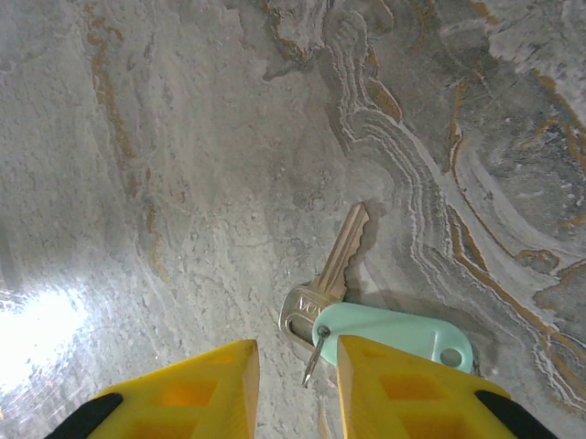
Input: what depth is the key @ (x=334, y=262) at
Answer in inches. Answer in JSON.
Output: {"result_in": 4.7}
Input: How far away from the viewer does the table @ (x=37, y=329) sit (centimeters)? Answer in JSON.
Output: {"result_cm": 17.5}
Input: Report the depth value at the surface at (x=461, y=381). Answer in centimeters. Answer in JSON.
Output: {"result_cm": 6.6}
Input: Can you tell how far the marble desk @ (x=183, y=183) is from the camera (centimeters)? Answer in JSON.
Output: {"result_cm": 14.1}
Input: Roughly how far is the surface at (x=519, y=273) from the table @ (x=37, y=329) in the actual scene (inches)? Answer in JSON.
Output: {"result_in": 8.2}
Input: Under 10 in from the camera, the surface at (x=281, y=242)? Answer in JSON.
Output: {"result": true}
